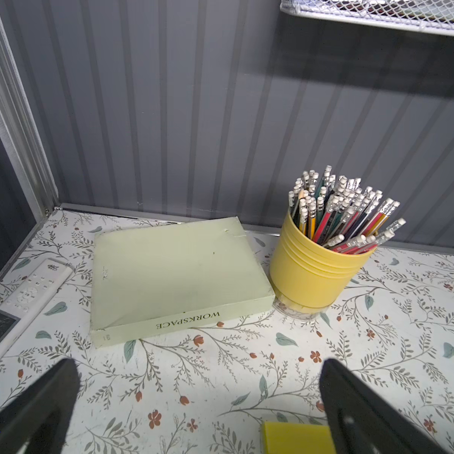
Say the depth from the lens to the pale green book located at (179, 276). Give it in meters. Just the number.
0.403
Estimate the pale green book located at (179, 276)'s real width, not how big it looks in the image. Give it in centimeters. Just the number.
17.3
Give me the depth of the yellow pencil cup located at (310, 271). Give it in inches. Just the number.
13.2
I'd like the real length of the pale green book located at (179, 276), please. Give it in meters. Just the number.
0.264
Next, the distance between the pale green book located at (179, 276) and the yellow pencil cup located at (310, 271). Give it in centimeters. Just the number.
19.1
